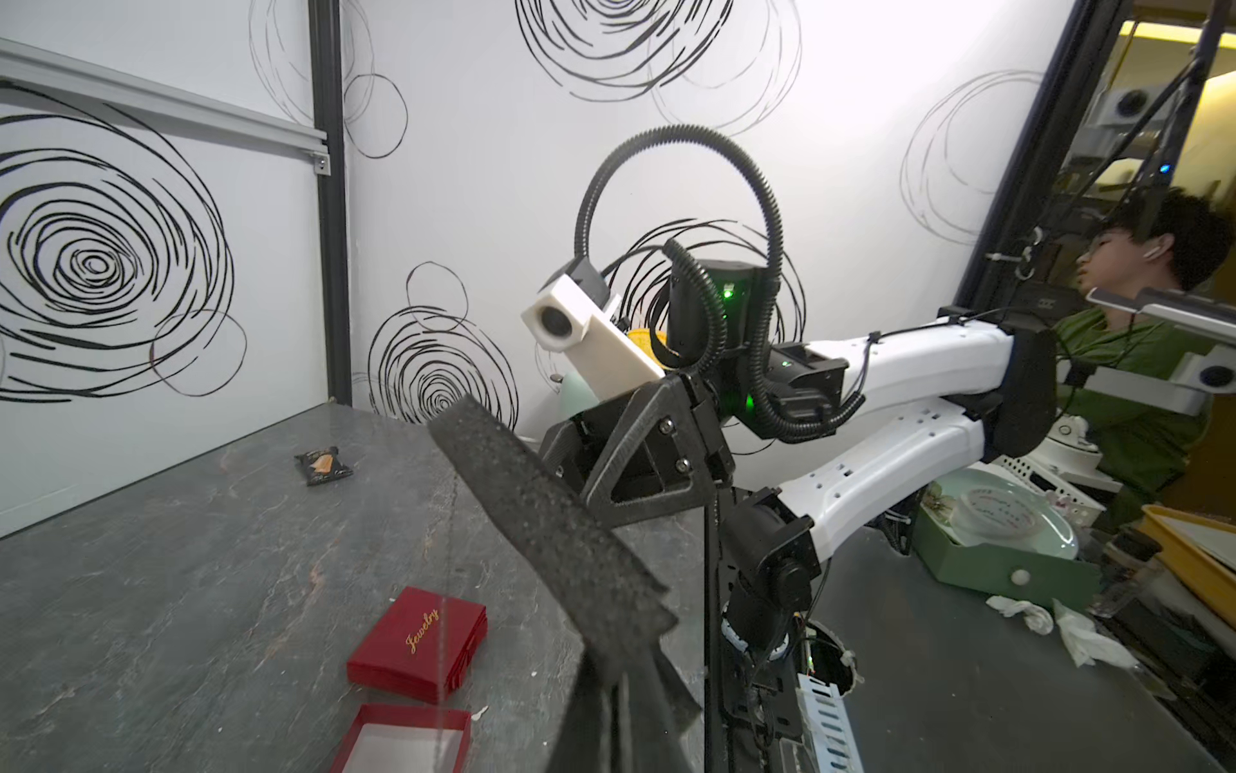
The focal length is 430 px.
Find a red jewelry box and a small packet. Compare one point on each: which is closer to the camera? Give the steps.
Red jewelry box: pixel (427, 621), depth ≈ 40.1 cm
Small packet: pixel (324, 468), depth ≈ 59.5 cm
Comparison: 40.1 < 59.5
Answer: red jewelry box
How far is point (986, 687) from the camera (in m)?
0.459
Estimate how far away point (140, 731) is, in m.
0.308
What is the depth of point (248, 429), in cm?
69.4
